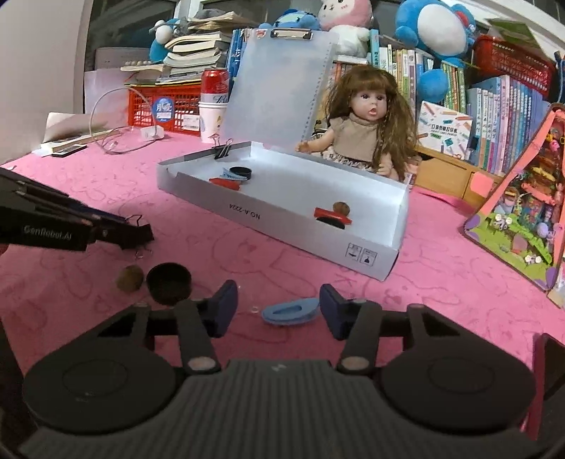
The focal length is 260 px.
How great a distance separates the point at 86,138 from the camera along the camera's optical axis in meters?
0.52

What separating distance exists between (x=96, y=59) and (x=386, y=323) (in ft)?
3.15

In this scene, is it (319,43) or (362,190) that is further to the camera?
(319,43)

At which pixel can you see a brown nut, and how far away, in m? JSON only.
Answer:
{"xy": [130, 279], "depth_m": 0.164}

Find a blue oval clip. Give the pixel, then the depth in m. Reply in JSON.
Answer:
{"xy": [291, 311], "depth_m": 0.169}

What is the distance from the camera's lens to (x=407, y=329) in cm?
7.6

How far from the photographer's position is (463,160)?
0.44 metres

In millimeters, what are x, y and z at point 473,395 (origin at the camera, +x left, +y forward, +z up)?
(-42, 36, -37)

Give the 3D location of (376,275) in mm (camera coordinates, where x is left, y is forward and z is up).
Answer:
(-86, 221, -45)

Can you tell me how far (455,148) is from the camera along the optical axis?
1.443ft

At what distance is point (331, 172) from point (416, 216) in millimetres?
159

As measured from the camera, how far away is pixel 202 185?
27.9cm

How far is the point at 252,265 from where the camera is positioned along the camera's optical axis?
0.22 meters

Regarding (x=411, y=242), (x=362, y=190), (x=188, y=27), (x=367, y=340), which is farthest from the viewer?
(x=188, y=27)

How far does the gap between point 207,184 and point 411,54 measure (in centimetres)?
53.8

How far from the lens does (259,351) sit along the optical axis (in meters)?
0.15

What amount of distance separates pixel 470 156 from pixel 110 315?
2.030 ft

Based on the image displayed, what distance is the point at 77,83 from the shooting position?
526 millimetres

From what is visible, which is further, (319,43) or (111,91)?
(111,91)

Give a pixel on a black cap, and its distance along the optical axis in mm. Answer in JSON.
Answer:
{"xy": [168, 282], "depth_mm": 177}
